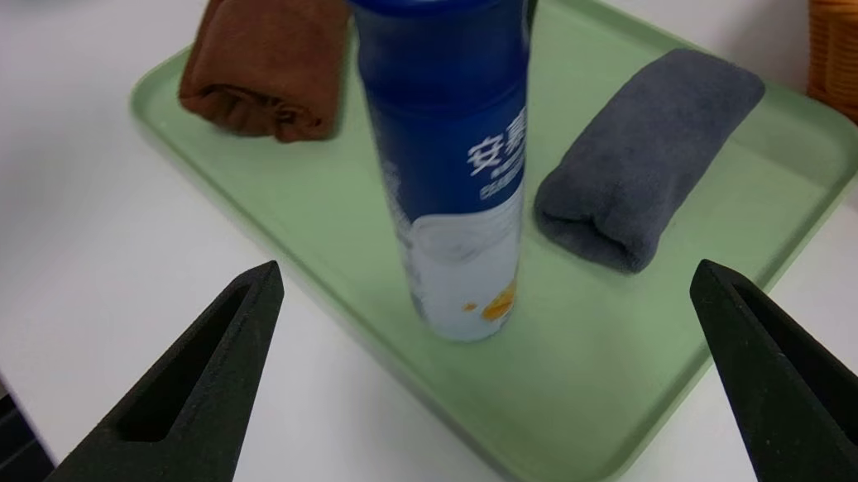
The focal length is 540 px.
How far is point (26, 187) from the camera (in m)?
0.338
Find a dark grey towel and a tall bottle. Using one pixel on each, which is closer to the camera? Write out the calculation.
Dark grey towel: at (635, 164), depth ≈ 24.3 cm
Tall bottle: at (443, 56), depth ≈ 11.9 cm
Compare the depths: 11.9 < 24.3
Closer: tall bottle
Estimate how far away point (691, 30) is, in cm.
35.8
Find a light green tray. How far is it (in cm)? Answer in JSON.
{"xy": [561, 393], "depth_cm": 24.8}
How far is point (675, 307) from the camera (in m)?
0.263
